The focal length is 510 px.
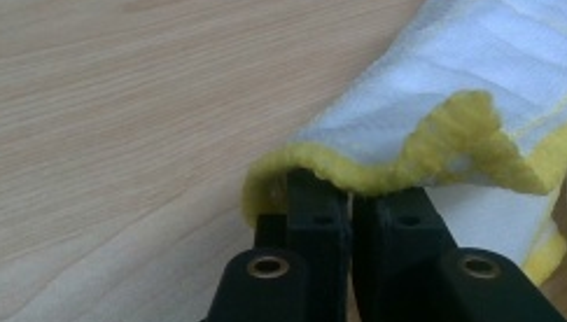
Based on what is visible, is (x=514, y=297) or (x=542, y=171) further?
(x=542, y=171)

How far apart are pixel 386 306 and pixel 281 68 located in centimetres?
13.4

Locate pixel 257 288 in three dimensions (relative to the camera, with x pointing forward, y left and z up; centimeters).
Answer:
(6.8, 0.3, -1.7)

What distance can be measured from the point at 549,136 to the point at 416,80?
28 millimetres

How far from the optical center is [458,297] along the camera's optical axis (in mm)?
64

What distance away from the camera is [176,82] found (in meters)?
0.189

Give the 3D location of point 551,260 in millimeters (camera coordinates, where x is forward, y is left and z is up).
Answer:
(144, -78, -29)

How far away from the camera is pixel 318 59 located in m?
0.200

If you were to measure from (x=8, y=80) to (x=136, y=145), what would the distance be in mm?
57

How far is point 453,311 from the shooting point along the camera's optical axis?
0.065 metres

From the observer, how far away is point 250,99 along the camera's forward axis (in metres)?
0.187

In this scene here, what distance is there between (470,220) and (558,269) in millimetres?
66

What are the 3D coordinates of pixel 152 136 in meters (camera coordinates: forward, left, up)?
(0.175, 0.045, 0.008)

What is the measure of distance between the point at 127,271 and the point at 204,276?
22mm

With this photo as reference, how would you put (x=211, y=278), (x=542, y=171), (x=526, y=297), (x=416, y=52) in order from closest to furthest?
(x=526, y=297), (x=542, y=171), (x=416, y=52), (x=211, y=278)

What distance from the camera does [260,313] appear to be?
6.3 centimetres

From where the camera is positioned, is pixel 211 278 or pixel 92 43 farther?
pixel 92 43

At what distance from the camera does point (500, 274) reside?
68 mm

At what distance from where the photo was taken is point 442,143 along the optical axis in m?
0.086

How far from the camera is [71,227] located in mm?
154

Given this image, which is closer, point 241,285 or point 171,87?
point 241,285

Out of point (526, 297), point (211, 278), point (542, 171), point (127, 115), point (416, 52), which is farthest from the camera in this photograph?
point (127, 115)

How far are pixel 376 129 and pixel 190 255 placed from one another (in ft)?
0.252
